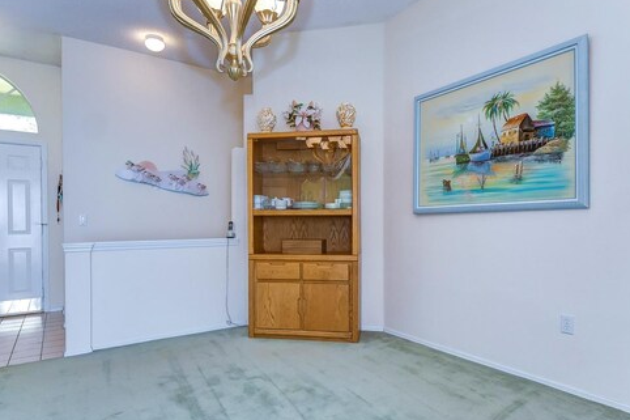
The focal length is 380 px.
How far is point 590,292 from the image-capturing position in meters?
2.15

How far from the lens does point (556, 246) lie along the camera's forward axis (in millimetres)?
2290

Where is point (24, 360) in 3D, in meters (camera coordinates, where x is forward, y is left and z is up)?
(2.94, 2.23, -1.15)

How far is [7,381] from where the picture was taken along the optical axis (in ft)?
8.29

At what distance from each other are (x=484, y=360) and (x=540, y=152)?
146 centimetres

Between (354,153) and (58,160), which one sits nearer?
(354,153)

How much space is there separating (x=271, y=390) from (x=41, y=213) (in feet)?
12.5

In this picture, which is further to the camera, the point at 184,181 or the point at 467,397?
the point at 184,181

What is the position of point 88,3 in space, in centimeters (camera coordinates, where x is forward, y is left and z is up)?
(300, 181, 165)

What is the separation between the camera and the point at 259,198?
3.44m

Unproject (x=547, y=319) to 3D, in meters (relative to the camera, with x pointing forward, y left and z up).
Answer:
(2.35, -1.41, -0.67)

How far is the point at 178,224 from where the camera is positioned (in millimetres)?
4222

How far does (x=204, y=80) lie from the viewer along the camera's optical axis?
14.3 ft

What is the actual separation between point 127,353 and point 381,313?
2.16m

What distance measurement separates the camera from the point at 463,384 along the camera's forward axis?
2.39 metres

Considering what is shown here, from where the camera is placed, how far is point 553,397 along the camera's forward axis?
2.20 metres

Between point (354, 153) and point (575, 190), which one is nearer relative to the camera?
point (575, 190)

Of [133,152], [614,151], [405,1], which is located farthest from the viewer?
[133,152]

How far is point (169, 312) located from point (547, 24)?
3640 mm

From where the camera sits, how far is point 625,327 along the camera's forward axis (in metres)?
2.02

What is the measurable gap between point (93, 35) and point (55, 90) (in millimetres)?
1405

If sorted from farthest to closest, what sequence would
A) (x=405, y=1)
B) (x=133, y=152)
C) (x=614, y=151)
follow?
(x=133, y=152) → (x=405, y=1) → (x=614, y=151)

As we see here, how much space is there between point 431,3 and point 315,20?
1000 millimetres
